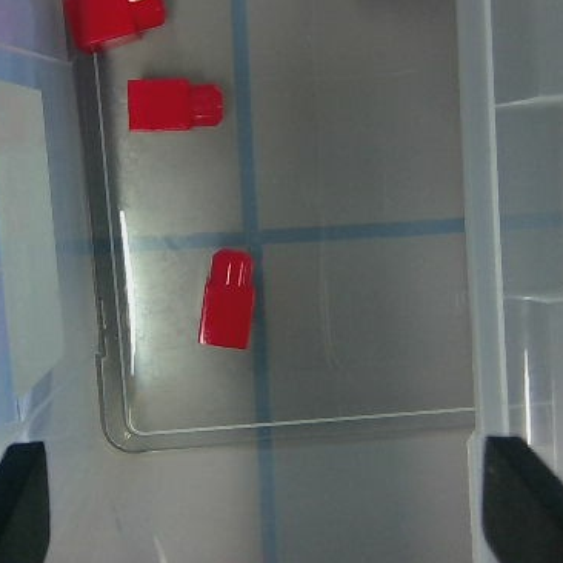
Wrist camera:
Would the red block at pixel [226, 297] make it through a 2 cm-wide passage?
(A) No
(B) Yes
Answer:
A
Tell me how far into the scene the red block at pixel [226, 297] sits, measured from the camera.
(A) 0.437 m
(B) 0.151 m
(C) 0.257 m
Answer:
A
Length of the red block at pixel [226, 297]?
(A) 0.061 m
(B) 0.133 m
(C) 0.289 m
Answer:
A
